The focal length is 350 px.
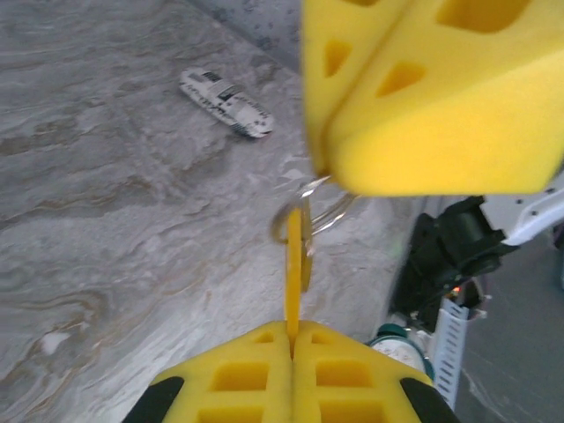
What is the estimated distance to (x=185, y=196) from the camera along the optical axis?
0.451 m

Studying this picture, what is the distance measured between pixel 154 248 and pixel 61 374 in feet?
0.486

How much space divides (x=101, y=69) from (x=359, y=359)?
0.588 m

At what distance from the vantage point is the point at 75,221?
0.386 metres

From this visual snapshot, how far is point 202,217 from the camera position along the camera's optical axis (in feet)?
1.458

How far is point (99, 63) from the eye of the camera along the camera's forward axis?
1.705 ft

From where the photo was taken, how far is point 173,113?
51.9 cm

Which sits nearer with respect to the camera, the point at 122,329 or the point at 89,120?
the point at 122,329

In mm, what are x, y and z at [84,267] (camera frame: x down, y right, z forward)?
(59, -215, 364)

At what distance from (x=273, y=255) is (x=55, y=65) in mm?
415

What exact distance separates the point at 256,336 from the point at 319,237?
0.414m

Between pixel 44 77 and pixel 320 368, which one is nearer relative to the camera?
pixel 320 368

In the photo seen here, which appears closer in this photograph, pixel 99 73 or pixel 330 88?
pixel 330 88

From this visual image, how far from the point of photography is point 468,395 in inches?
17.35

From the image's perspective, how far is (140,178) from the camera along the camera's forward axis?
443 millimetres

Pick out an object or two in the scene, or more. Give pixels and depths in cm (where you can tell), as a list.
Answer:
- keys (293,256): 7.8 cm
- keyring (309,204)
- table (107,176): 42.8 cm

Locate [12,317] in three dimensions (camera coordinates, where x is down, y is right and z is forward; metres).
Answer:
(0.099, -0.257, 0.321)

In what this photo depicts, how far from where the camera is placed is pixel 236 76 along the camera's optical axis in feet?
2.014
